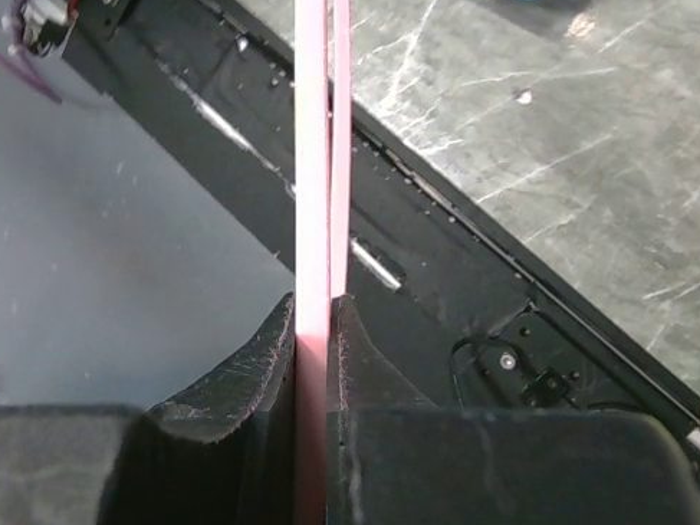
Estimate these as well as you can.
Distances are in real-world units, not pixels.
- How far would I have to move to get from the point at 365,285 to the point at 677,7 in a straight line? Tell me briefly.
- Just about 26.3 centimetres.
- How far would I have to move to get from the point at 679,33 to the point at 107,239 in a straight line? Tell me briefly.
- Just about 47.8 centimetres.
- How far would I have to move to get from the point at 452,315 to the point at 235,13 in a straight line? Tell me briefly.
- Just about 29.1 centimetres.
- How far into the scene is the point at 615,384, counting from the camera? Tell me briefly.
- 35.8 centimetres from the camera.
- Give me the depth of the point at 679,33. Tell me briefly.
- Roughly 32.4 centimetres from the viewpoint.
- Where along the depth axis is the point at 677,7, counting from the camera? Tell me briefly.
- Close to 32.2 centimetres.
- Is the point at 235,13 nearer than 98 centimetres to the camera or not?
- Yes.
